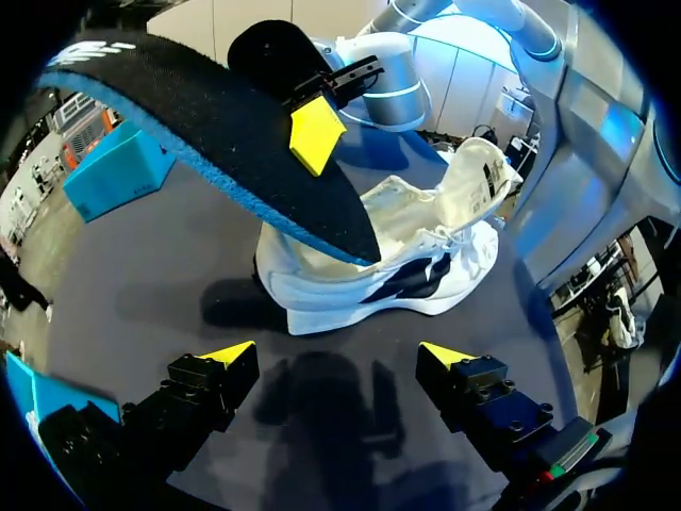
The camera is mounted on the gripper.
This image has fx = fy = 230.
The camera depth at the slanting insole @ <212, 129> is 42 millimetres.
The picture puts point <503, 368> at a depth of 66 millimetres.
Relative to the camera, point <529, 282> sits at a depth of 269 millimetres.
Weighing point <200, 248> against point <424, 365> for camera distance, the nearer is point <424, 365>.
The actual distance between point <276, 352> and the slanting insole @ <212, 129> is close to 207 millimetres.
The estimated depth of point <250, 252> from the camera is 271 millimetres.
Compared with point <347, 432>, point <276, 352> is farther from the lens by 41 millimetres.
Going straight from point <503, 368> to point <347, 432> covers 163 millimetres.
